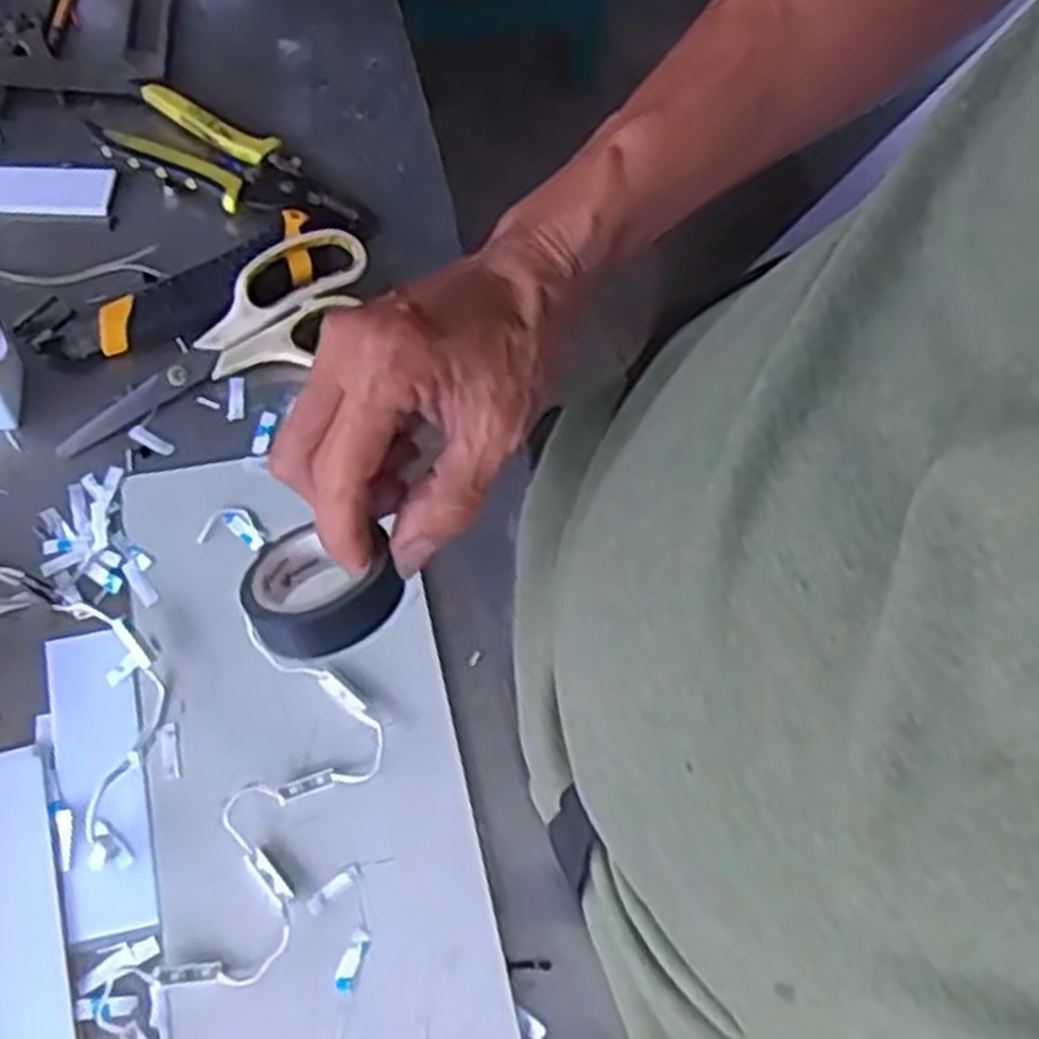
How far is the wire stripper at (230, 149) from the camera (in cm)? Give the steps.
Edge pixels: (89, 124), (373, 229)
Actual span ~ 17.5 cm
Apparent span = sqrt((373 - 89)**2 + (229 - 124)**2) = 303 px
Focal length ~ 1070 px
Distance = focal length * actual span / apparent span = 1070 * 17.5 / 303 = 61.8 cm
